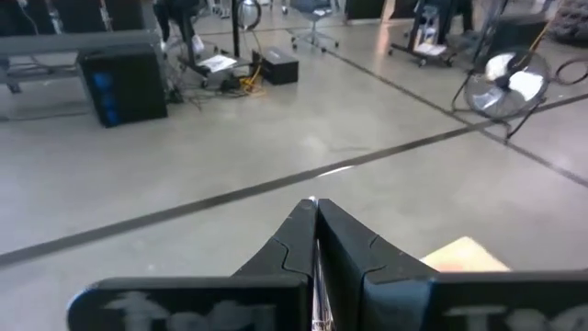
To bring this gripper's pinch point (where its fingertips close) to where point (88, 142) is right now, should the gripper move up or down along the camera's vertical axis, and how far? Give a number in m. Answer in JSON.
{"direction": "up", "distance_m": 0.158}

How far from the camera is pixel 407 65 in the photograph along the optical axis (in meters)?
3.490

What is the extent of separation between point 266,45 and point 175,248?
123.63 inches

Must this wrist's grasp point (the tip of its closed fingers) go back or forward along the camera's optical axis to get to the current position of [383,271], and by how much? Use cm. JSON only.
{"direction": "back", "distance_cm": 5.0}

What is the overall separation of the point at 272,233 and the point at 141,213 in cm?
65.7

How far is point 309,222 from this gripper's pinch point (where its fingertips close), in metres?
0.026

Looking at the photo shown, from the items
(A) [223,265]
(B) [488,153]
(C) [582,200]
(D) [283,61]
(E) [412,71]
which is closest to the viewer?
(A) [223,265]

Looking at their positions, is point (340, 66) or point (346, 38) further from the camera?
point (346, 38)

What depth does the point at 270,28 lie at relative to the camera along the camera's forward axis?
4.508 meters

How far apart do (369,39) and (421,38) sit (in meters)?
0.897

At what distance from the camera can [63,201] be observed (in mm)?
1514

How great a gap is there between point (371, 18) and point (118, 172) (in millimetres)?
4924

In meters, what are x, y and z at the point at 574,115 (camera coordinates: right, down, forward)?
(2.425, -0.407, 2.535)

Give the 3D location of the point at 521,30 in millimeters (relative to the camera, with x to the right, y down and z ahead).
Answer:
(2160, -1243, 2779)

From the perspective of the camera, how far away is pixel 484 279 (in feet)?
0.115

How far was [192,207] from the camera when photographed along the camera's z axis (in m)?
1.521

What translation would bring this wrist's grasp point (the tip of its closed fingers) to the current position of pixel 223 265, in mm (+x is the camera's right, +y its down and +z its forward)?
(-298, 410, 1141)

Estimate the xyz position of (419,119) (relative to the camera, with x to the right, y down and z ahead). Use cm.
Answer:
(102.8, -35.5, 240.6)

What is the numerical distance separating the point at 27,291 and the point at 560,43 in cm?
611.4

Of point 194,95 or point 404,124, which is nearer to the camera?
point 404,124

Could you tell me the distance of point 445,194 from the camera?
1662 millimetres

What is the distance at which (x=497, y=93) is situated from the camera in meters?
2.259

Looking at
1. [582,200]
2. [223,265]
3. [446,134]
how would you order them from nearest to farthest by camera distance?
[223,265]
[582,200]
[446,134]

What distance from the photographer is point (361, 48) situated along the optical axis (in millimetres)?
4044

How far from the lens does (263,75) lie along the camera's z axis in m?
3.007

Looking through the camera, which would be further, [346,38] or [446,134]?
[346,38]

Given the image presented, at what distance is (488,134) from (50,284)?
2727 mm
